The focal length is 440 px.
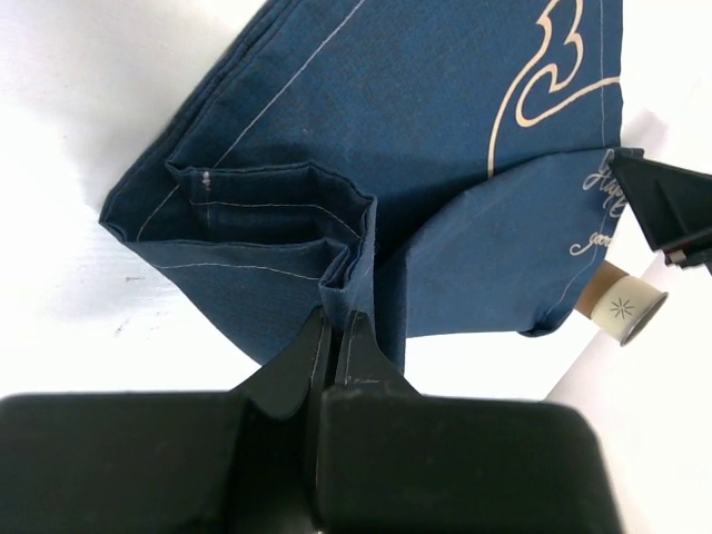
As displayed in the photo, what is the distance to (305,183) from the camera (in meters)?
0.185

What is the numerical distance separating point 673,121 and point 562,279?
0.611ft

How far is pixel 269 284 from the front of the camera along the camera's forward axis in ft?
0.581

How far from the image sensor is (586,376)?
860 millimetres

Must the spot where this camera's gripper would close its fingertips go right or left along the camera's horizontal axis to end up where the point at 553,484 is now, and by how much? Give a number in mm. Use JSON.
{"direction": "right", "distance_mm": 20}

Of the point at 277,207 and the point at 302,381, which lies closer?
the point at 302,381

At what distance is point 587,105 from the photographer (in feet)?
1.023

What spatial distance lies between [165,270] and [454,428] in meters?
0.157

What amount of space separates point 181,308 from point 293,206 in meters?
0.068

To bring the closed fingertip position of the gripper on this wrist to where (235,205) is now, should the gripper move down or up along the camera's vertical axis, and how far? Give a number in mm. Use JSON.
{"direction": "up", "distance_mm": 43}

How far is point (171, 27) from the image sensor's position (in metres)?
0.131

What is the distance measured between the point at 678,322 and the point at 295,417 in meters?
0.905

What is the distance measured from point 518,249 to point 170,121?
0.975 feet

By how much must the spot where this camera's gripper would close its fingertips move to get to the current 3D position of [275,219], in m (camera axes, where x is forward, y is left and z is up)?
(0.034, 0.028, 0.038)

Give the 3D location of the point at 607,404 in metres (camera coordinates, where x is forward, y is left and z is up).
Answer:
(0.834, -0.485, -0.257)

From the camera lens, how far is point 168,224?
165 mm

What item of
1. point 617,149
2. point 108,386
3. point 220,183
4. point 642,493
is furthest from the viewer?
point 642,493

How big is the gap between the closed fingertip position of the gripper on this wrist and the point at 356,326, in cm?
2.7

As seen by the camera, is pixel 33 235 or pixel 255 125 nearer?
pixel 33 235

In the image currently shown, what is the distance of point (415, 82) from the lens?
0.208m

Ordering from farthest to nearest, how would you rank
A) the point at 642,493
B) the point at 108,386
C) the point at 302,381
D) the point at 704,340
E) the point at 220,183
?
the point at 642,493 > the point at 704,340 > the point at 108,386 > the point at 220,183 > the point at 302,381

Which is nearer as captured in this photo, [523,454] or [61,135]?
[523,454]

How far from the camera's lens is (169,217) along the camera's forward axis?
0.538 feet

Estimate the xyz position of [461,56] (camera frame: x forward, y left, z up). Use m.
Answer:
(0.215, -0.052, 0.107)

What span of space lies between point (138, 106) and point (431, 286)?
22.8 centimetres

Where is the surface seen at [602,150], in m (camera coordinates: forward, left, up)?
(0.347, -0.197, 0.096)

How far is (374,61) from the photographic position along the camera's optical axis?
7.39 inches
